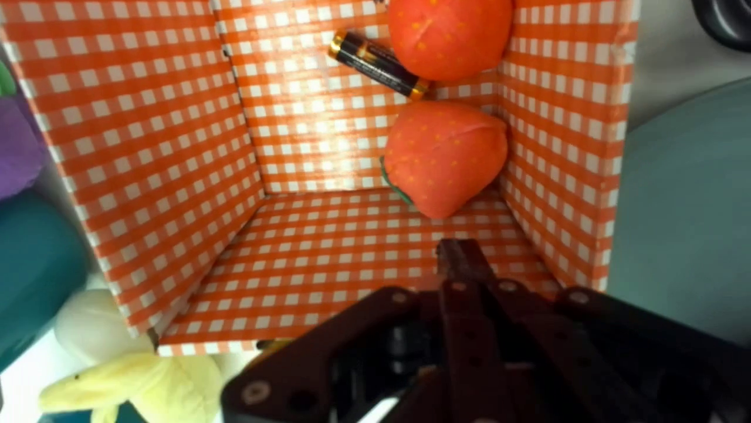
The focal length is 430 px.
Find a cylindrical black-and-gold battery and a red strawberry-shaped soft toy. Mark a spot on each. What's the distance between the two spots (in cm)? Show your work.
Cylindrical black-and-gold battery: pixel (376, 63), depth ≈ 20.5 cm
Red strawberry-shaped soft toy: pixel (445, 155), depth ≈ 19.1 cm
Difference in the image plane ≈ 5.5 cm
Depth difference = 20.5 - 19.1 = 1.4 cm
Straight-line distance = √(difference in the image plane² + depth difference²) = √(5.5² + 1.4²) = 5.7 cm
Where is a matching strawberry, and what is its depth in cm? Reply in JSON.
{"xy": [451, 37], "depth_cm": 17.7}
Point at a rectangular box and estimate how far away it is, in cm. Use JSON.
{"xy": [140, 135], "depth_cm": 17.3}
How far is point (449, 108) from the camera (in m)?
0.197
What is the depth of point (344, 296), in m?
0.185
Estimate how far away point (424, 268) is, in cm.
19.4
